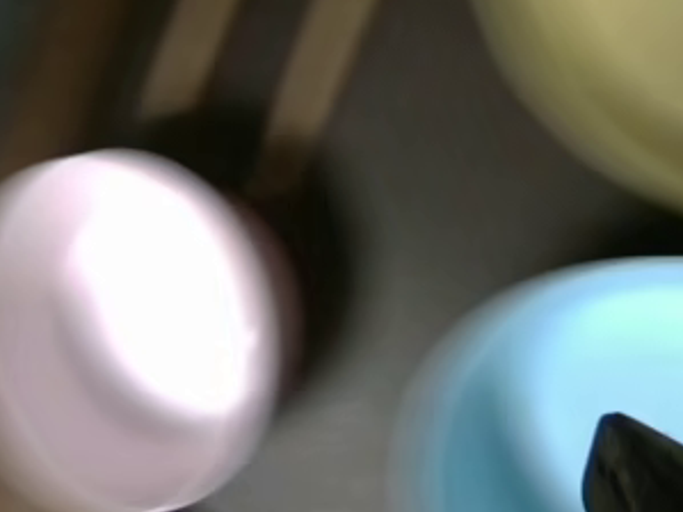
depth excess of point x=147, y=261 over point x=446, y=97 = 3.6 cm.
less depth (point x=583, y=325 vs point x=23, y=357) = Point x=583, y=325.
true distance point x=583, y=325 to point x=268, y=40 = 13.5 cm.
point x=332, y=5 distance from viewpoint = 24.6 cm.
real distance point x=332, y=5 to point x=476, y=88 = 5.5 cm.
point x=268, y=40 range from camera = 25.4 cm.
